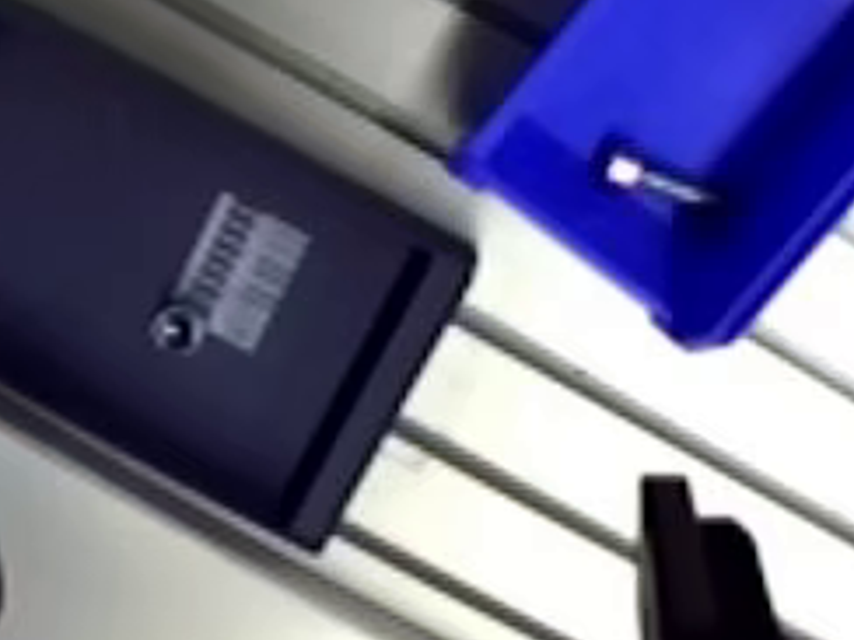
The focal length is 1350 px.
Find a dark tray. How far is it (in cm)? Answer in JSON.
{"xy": [113, 250], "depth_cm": 47.6}
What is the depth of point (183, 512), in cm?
51.0
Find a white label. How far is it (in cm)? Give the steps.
Location: (246, 257)
Edges: (193, 251), (281, 295)
Size in the image = √((281 - 193)² + (295 - 251)²) = 98 px
Physical size ≈ 3.6 cm
Depth = focal length × physical size / size in the image = 1350 × 3.6 / 98 = 49.6 cm
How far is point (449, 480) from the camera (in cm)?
50.9
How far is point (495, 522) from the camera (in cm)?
51.4
